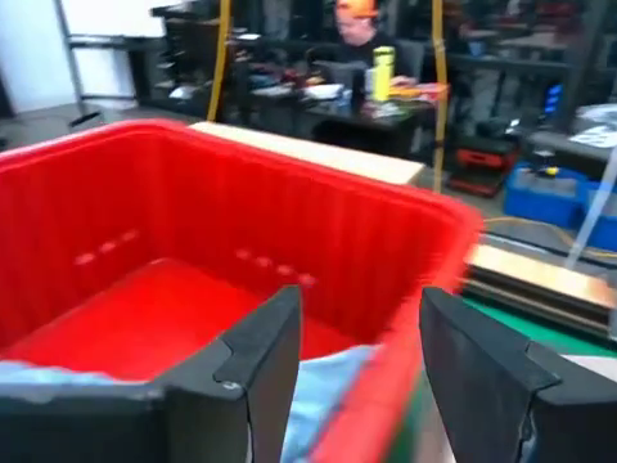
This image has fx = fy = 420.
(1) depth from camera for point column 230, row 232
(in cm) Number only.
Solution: 55
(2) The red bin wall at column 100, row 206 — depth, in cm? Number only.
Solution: 53
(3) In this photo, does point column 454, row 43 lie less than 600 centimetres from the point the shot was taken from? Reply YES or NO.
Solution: YES
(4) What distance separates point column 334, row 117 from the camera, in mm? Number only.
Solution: 2062
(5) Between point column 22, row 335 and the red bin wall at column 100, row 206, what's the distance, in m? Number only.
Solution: 0.17
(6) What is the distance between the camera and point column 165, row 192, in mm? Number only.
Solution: 587
